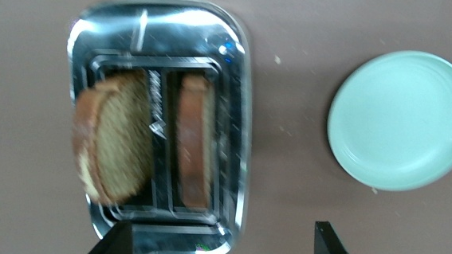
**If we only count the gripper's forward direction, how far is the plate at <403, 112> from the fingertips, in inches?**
10.7 in

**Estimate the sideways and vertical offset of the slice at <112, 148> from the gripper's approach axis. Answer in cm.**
9.4 cm left, then 2.6 cm up

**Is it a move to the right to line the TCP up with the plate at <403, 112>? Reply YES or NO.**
YES

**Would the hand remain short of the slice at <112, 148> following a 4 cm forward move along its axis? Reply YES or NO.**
YES

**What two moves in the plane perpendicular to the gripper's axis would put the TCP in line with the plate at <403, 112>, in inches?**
9.2 in right, then 1.5 in up

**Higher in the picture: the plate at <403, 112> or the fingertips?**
the plate at <403, 112>

